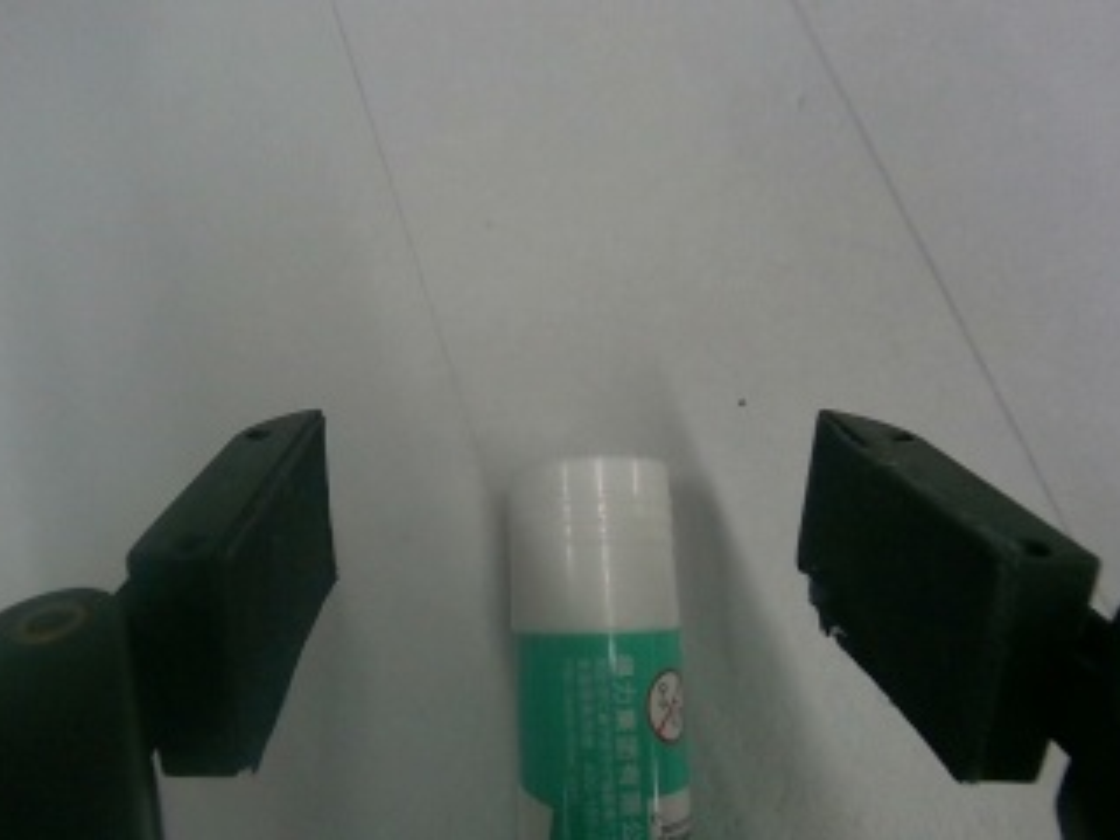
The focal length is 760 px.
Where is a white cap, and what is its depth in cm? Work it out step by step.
Position in the image: (589, 502)
Opposite edges: (595, 460), (595, 631)
Apparent size = 631 - 460 = 171 px
Actual size ≈ 2.4 cm
Distance = focal length * actual size / apparent size = 760 * 2.4 / 171 = 10.7 cm
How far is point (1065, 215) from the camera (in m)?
0.14
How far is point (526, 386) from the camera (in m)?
0.14
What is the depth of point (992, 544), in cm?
6.6
